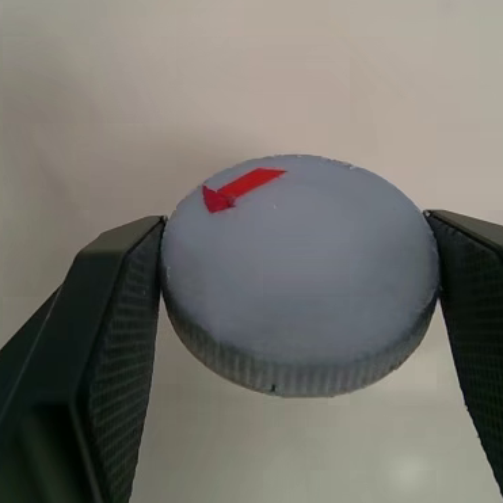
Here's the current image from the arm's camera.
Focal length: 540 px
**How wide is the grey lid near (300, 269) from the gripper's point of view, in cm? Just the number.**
4.6

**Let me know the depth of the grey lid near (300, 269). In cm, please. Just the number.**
8.7

